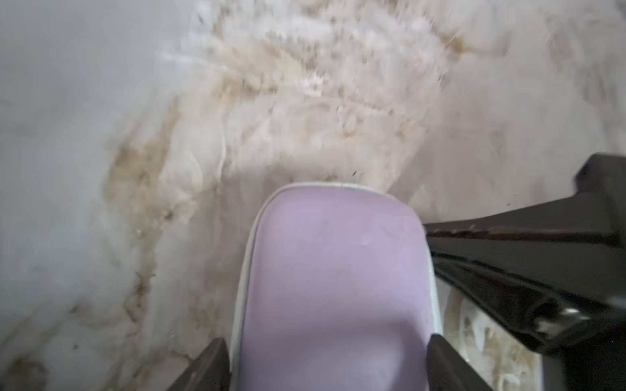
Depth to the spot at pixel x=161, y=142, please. That's 5.3 inches.
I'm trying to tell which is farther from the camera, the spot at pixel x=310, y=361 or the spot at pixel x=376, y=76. The more distant is the spot at pixel x=376, y=76.
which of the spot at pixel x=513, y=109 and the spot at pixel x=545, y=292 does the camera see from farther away Probably the spot at pixel x=513, y=109.
